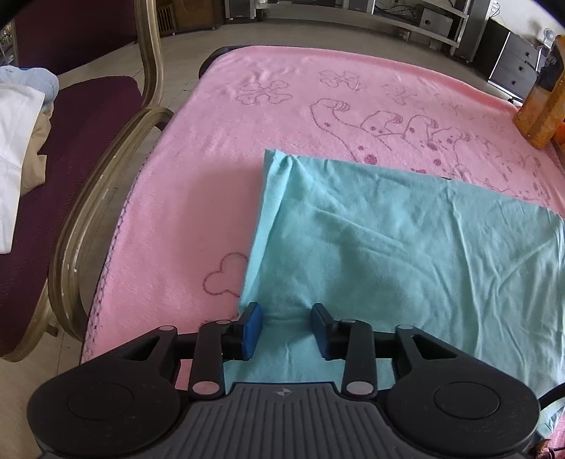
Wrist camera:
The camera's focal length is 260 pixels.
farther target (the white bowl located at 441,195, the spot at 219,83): Not visible
